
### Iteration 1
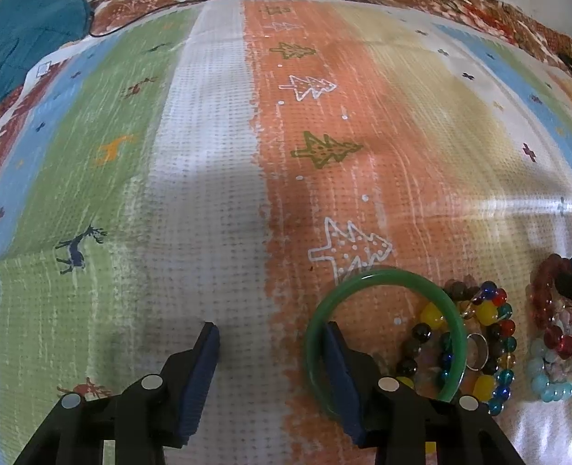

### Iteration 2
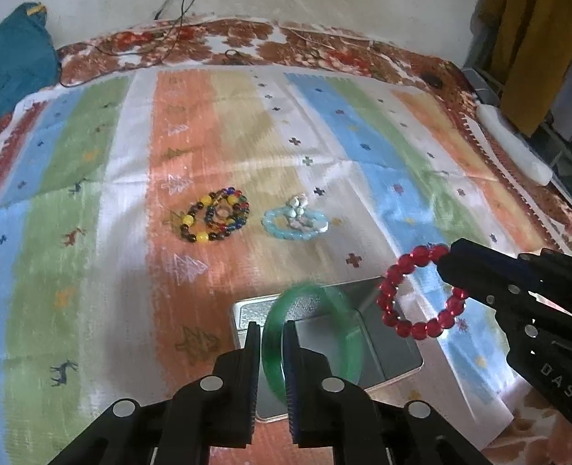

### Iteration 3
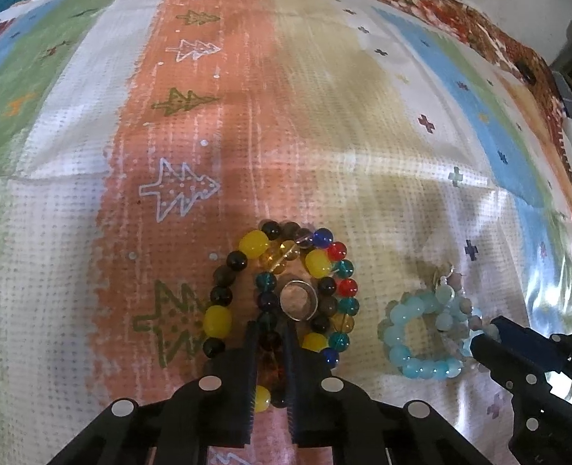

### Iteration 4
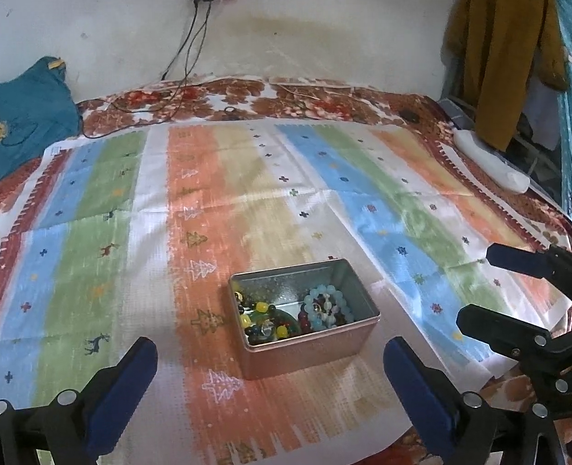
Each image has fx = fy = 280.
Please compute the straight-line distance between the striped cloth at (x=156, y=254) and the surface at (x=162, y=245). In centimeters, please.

Roughly 1.9 cm

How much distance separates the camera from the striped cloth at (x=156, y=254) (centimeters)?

Roughly 37.2 cm

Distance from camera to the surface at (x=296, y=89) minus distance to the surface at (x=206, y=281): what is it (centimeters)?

Roughly 65.5 cm

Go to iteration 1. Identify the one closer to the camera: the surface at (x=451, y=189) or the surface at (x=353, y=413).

The surface at (x=353, y=413)

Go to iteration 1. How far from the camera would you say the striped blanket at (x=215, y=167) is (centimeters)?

Roughly 15.1 cm

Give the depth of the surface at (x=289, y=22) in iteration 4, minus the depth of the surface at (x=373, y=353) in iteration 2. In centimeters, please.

68.8 cm

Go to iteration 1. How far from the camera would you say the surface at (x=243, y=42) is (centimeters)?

Roughly 23.0 cm

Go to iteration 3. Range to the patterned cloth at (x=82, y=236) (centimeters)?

Roughly 10.9 cm

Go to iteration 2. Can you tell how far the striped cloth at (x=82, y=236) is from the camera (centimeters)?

Roughly 26.9 cm

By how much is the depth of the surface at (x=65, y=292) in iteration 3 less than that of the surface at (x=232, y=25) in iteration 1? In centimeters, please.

16.0 cm

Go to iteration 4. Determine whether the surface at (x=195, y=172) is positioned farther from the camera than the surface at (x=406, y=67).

No

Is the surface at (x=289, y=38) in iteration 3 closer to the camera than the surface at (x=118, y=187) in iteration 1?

No

